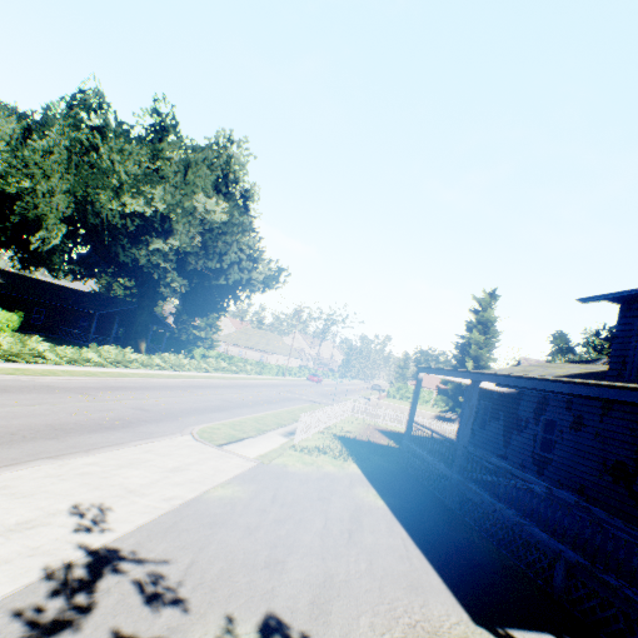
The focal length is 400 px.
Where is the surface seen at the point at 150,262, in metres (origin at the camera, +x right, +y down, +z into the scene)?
(-12.38, -4.09, 30.87)

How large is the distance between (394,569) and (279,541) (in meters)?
2.30

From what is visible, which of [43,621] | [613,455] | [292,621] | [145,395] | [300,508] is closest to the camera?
[43,621]

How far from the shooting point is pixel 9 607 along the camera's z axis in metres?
4.72

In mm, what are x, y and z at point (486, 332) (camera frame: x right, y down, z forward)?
(19262, 1624, 44869)

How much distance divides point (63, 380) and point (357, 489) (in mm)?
15917

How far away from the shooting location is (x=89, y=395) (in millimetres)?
17744

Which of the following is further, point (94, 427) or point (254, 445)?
point (254, 445)

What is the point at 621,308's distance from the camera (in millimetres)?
13641

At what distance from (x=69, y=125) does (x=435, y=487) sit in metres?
41.4

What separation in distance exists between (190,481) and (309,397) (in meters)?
30.0

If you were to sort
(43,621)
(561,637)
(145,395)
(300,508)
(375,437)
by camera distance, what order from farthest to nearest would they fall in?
(375,437) > (145,395) > (300,508) > (561,637) > (43,621)

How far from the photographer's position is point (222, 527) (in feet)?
25.6

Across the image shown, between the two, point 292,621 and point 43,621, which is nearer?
point 43,621

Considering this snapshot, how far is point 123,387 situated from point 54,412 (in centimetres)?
832

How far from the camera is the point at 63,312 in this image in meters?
45.6

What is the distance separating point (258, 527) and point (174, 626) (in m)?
3.31

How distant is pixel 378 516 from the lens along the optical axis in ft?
33.2

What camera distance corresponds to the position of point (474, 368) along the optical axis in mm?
43964

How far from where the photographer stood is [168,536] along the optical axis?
7056mm

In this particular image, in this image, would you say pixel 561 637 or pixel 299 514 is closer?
pixel 561 637

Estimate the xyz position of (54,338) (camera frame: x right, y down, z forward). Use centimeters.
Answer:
(-2724, 220, 4323)

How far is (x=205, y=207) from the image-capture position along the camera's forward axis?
36.3 m
